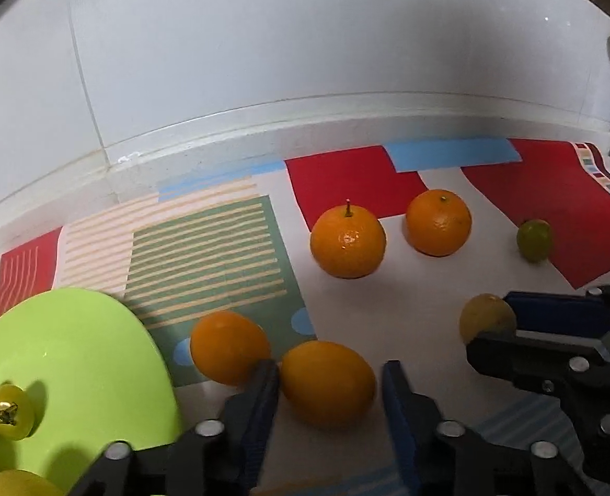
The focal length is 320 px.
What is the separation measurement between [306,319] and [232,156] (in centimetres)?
15.8

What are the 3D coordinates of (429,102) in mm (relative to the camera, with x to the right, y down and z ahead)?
(117, -145, 275)

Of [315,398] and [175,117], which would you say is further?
[175,117]

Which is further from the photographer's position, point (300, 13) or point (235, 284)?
point (300, 13)

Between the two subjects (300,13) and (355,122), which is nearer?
(300,13)

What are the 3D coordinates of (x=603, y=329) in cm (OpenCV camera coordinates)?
(12.3, 2.9, 8.7)

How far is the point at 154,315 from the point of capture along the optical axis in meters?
0.166

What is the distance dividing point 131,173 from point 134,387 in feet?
0.608

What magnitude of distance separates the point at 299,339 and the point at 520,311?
10.7 cm

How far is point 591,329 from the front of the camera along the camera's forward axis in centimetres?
9.1

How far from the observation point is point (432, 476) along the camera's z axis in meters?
0.058

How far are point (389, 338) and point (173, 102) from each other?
0.232m

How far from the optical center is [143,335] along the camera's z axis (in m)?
0.131

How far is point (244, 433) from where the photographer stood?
7.2 centimetres

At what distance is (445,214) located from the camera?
0.170 m

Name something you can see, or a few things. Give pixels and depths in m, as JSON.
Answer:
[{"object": "oval orange", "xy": [327, 382], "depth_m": 0.104}, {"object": "brownish fruit", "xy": [482, 317], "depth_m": 0.113}]

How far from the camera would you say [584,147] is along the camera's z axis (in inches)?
11.83

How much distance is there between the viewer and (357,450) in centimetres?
10.6
